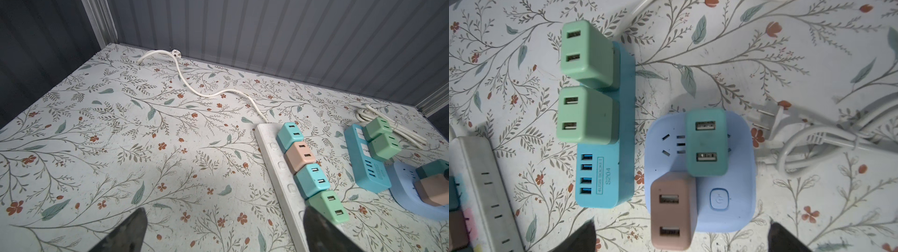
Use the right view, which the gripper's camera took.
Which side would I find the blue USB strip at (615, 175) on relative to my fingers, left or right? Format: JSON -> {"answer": "left"}
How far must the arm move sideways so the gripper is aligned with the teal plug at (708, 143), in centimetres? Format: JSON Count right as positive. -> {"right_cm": 1.7}
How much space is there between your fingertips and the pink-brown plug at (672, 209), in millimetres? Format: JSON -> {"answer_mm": 15}
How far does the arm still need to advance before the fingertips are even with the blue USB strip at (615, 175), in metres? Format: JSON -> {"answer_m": 0.071}
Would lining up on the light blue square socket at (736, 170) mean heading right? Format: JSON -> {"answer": true}
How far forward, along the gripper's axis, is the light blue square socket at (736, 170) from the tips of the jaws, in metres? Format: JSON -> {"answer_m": 0.054}
